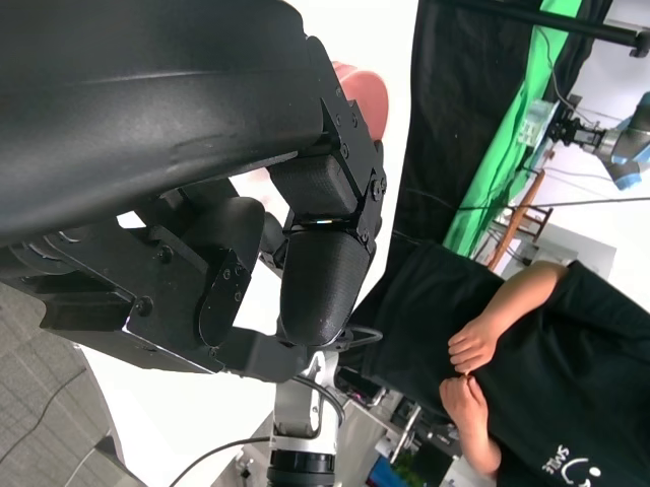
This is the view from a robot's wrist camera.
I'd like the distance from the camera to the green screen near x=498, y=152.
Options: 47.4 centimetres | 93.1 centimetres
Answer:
93.1 centimetres
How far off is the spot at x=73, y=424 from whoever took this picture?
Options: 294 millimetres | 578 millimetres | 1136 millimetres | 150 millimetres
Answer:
1136 millimetres
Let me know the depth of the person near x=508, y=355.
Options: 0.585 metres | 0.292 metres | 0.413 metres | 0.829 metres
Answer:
0.829 metres
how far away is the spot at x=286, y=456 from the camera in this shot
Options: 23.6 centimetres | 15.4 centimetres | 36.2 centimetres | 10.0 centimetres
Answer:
36.2 centimetres
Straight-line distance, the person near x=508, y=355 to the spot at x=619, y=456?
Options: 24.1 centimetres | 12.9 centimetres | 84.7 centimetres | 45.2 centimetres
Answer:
24.1 centimetres
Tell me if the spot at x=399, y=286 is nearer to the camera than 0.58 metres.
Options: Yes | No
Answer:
No
